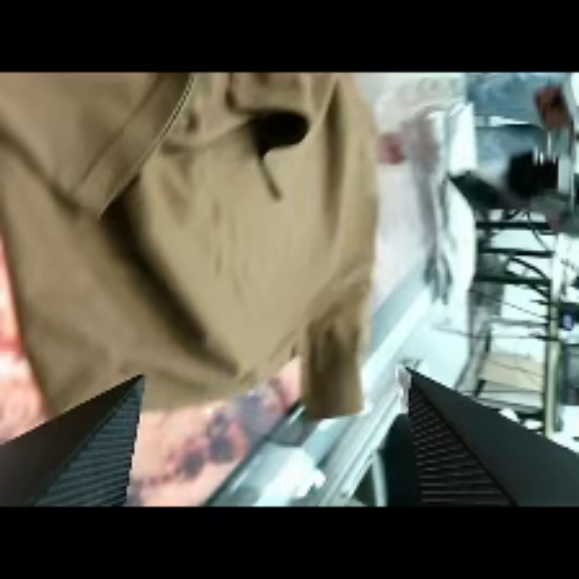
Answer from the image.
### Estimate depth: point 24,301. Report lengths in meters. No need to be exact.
0.34 meters

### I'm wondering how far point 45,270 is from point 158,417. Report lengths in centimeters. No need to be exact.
15 centimeters

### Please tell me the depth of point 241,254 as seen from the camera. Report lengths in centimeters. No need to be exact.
52 centimeters

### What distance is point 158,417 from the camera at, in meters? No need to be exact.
0.44 meters

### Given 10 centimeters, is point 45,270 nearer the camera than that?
no

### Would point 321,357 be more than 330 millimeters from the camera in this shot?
yes

